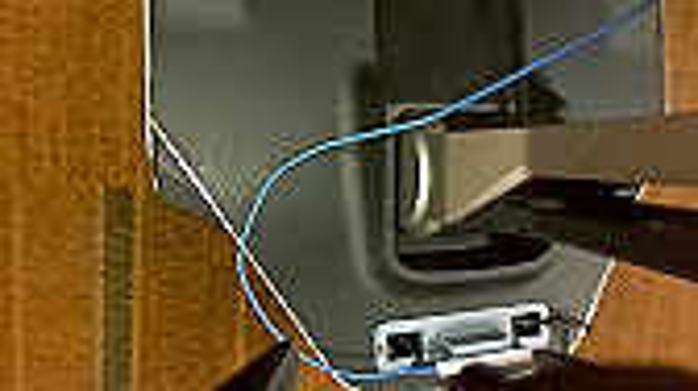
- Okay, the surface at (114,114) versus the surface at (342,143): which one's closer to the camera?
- The surface at (342,143).
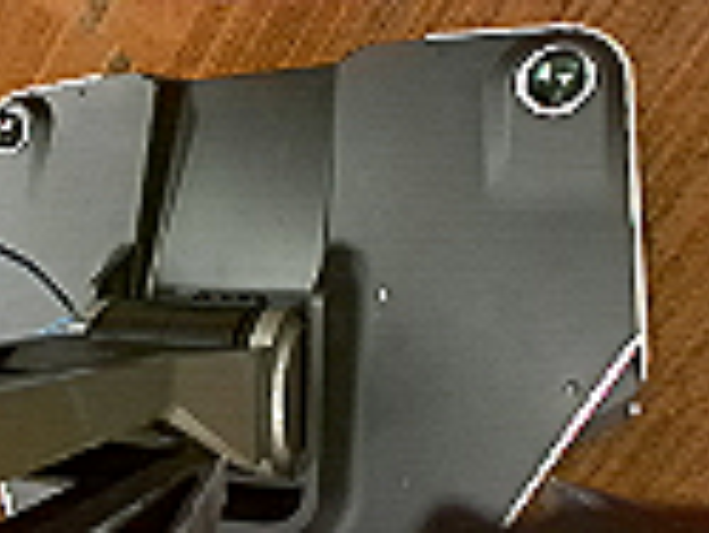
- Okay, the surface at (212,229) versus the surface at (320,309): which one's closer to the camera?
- The surface at (320,309).
